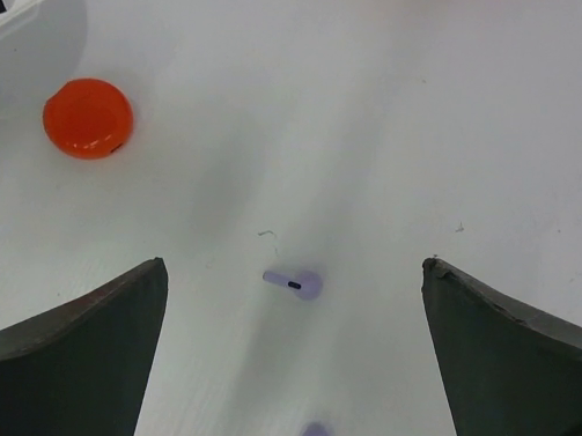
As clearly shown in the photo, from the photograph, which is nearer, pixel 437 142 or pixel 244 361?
pixel 244 361

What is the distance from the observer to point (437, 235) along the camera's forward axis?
0.933 ft

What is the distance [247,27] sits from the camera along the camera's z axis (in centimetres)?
30.8

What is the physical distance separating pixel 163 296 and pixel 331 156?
6.71 inches

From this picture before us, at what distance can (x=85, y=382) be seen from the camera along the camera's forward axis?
9.2 centimetres

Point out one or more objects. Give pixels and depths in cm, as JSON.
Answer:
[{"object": "matte worktop", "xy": [531, 111], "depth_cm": 31.9}]

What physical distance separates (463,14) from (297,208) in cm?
20.2

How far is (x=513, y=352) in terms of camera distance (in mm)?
87

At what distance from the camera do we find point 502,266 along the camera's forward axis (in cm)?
28.4

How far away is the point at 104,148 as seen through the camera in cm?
25.8

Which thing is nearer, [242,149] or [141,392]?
[141,392]

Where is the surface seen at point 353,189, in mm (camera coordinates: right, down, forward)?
(40, -18, 286)

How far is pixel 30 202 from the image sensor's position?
259 mm

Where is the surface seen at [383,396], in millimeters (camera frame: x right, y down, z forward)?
(53, 101, 255)

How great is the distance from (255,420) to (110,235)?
131 mm

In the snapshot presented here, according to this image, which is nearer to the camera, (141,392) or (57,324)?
(57,324)

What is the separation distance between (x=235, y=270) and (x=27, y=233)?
118 millimetres

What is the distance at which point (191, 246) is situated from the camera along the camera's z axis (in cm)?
26.4
